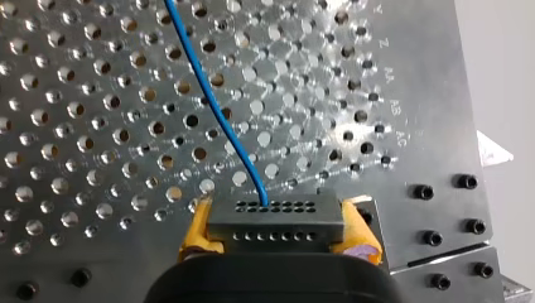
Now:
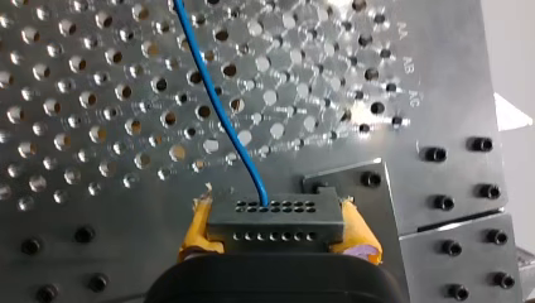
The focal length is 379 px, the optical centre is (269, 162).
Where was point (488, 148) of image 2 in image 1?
[473, 185]
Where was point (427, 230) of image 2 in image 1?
[416, 265]
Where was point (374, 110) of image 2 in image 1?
[363, 150]
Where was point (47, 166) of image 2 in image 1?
[44, 209]
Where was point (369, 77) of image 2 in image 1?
[358, 119]
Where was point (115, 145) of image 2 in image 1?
[112, 188]
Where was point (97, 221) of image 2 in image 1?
[94, 263]
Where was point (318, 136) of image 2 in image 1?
[311, 176]
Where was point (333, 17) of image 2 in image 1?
[323, 63]
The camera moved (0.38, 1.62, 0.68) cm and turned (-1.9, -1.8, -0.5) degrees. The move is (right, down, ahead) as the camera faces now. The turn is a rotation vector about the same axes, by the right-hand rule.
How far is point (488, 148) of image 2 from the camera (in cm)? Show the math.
In image 1: (473, 185)
Lens distortion: small
With the camera's turn undone = (473, 185) rotated by (1.9, 1.8, 0.5) degrees = (488, 175)
Disparity in y = 175 - 148 = 27 px
Pixels from centre = 175 - 162 = 13 px
Depth = (focal length * move down - pixels from centre * move ahead) / disparity = (379 * 1.62 - 13 * 0.68) / 27 = (613.98 - 8.84) / 27 = 605.14 / 27 = 22.4 cm
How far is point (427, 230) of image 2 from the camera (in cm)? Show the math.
In image 1: (416, 265)
Lens distortion: small
With the camera's turn undone = (416, 265) rotated by (1.9, 1.8, 0.5) degrees = (428, 254)
Disparity in y = 254 - 230 = 24 px
Pixels from centre = 254 - 162 = 92 px
Depth = (focal length * move down - pixels from centre * move ahead) / disparity = (379 * 1.62 - 92 * 0.68) / 24 = (613.98 - 62.56) / 24 = 551.42 / 24 = 23.0 cm
